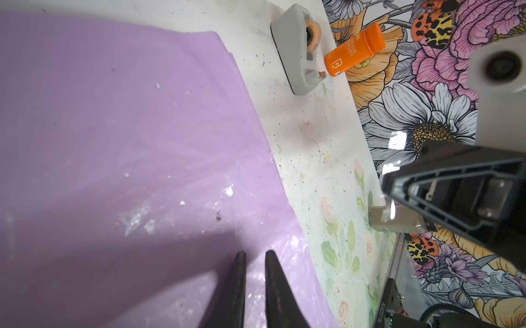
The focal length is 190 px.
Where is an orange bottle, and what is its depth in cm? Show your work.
Position in the image: (366, 43)
Endpoints: (348, 40), (361, 61)
Span in the image = √((361 − 348)² + (61 − 40)²) = 25 px
Physical span ≈ 5.1 cm
Distance = focal length × physical span / span in the image = 190 × 5.1 / 25 = 38.8 cm
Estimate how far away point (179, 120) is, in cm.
8.6
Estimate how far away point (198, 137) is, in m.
0.091
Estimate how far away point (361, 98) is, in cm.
57.0
